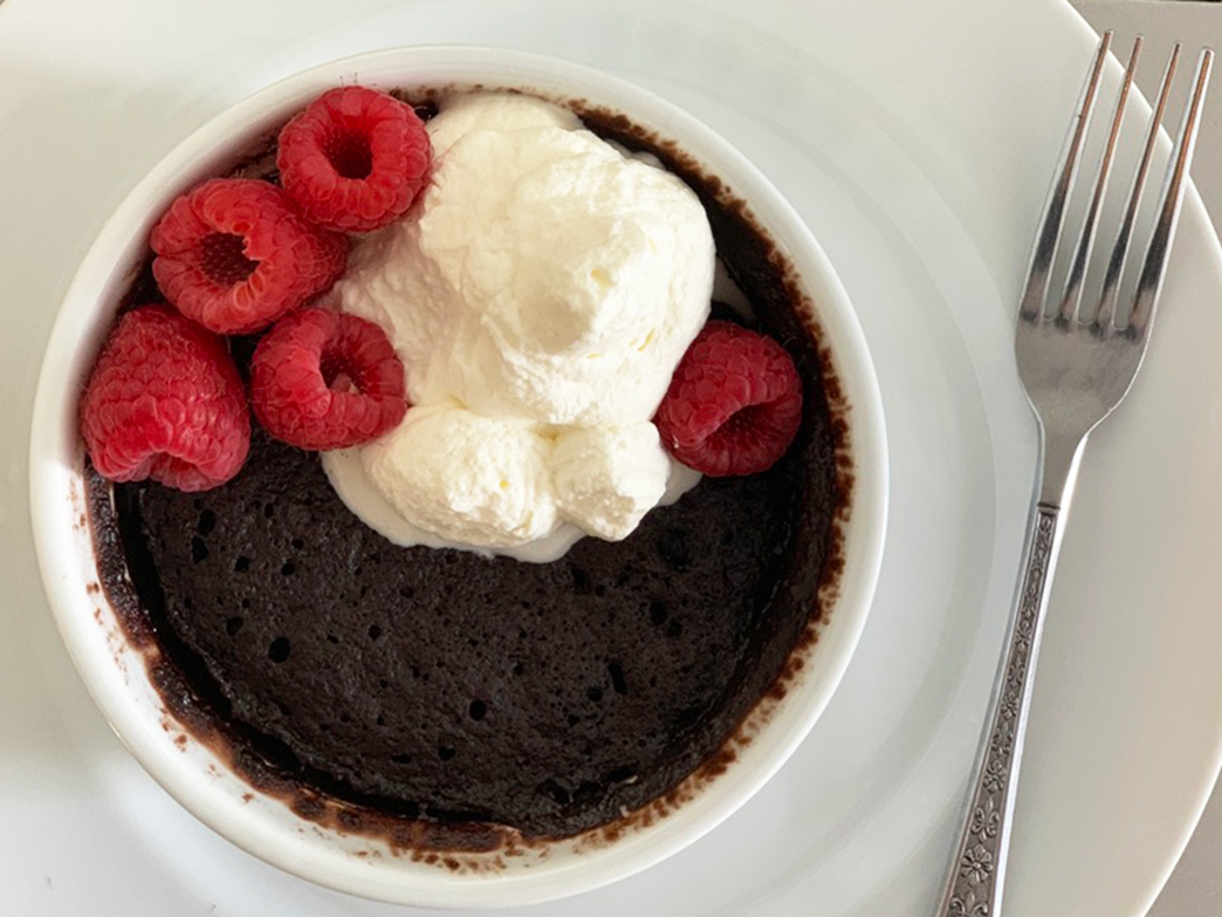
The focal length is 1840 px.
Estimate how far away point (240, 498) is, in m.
0.223
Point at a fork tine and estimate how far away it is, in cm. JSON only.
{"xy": [1168, 206], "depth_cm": 21.8}
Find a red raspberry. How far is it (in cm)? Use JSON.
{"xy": [241, 254], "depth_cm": 20.8}
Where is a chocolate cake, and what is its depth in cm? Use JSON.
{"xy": [480, 627], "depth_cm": 22.3}
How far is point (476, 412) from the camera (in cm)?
20.6
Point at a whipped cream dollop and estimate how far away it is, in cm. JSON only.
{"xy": [527, 333], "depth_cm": 19.8}
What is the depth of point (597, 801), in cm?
22.8
